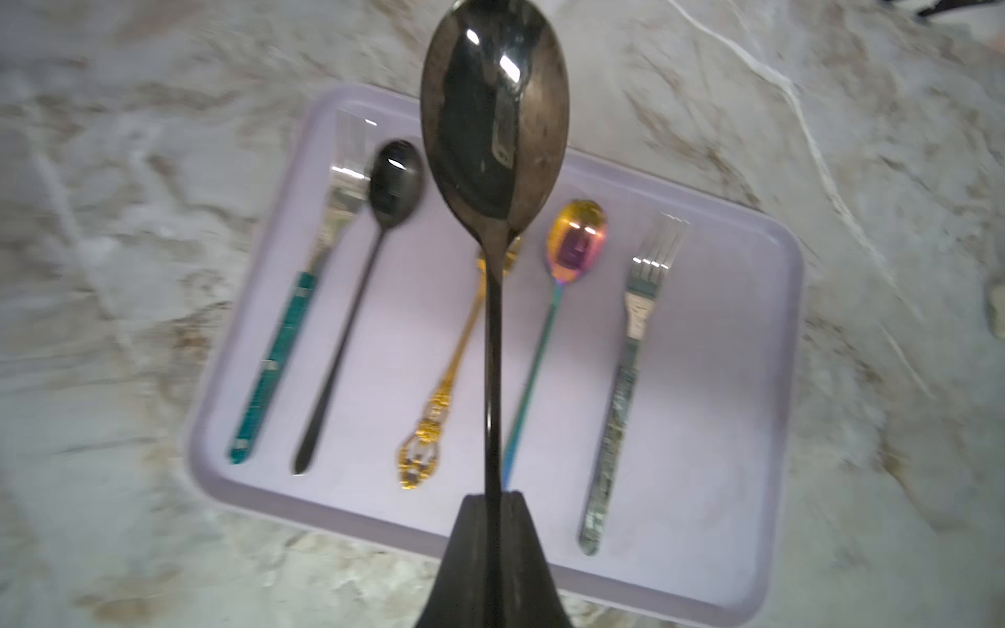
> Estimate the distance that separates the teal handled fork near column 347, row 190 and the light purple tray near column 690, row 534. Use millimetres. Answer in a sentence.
The teal handled fork near column 347, row 190 and the light purple tray near column 690, row 534 are 325 millimeters apart.
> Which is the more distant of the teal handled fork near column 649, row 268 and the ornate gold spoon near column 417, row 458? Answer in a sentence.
Comparing the ornate gold spoon near column 417, row 458 and the teal handled fork near column 649, row 268, the more distant object is the teal handled fork.
